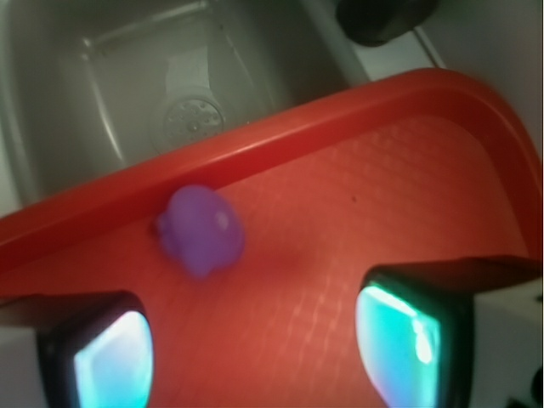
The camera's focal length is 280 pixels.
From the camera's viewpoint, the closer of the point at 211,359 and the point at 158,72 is the point at 211,359.
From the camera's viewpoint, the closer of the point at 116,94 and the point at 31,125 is the point at 31,125.
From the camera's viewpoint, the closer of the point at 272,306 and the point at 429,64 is the point at 272,306.
